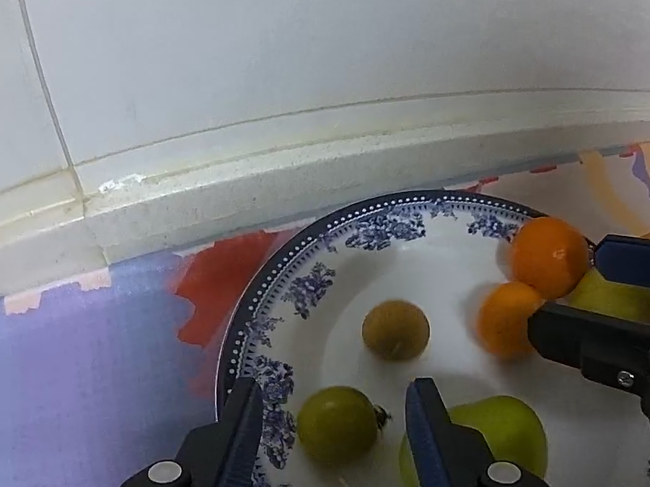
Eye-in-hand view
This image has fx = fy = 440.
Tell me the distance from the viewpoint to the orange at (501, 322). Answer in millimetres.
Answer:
The orange at (501, 322) sits about 174 millimetres away.
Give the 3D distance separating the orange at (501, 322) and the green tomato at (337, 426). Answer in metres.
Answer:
Roughly 0.081 metres in a straight line.
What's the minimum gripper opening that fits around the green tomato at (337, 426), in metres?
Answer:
Looks like 0.028 metres.
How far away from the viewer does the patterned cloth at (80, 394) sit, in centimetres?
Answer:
I'd estimate 16.4 centimetres.
